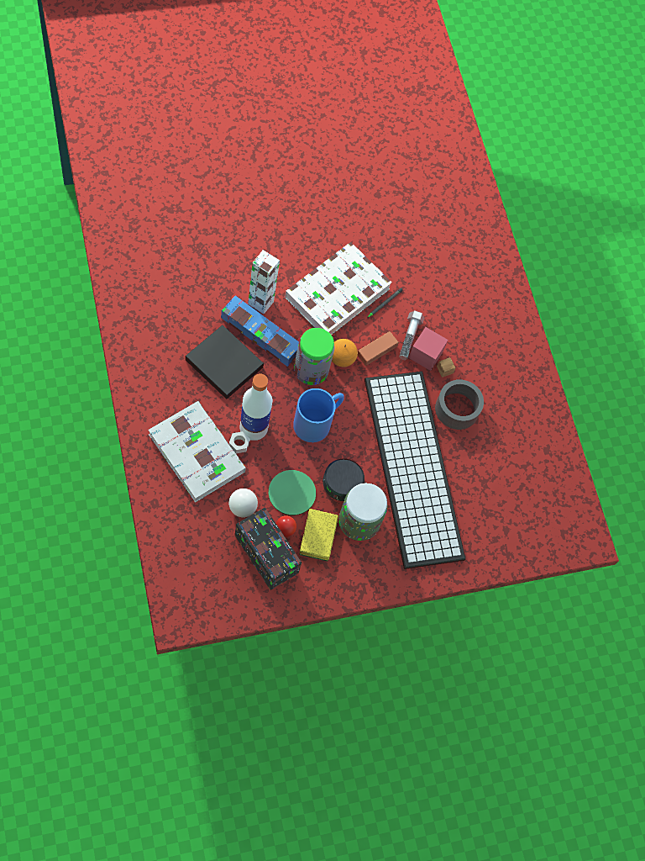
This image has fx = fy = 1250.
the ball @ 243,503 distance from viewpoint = 2.53m.
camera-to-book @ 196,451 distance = 2.60m.
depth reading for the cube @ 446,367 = 2.73m.
